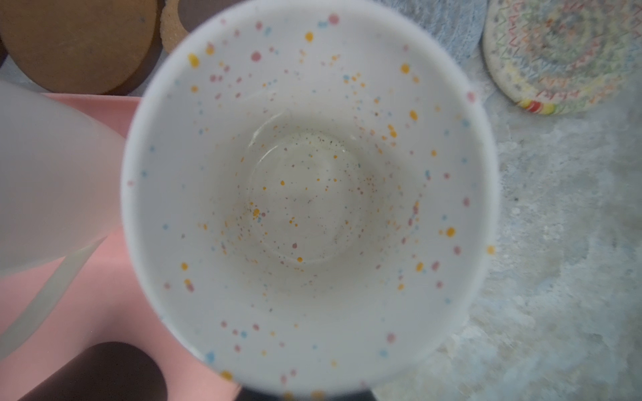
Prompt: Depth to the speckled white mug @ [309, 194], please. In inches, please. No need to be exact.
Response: about 5 in

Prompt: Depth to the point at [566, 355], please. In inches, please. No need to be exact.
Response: about 7 in

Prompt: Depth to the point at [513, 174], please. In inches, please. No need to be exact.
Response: about 6 in

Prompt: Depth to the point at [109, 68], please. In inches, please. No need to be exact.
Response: about 6 in

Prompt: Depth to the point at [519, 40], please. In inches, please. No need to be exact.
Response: about 6 in

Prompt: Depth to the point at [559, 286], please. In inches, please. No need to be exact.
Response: about 7 in

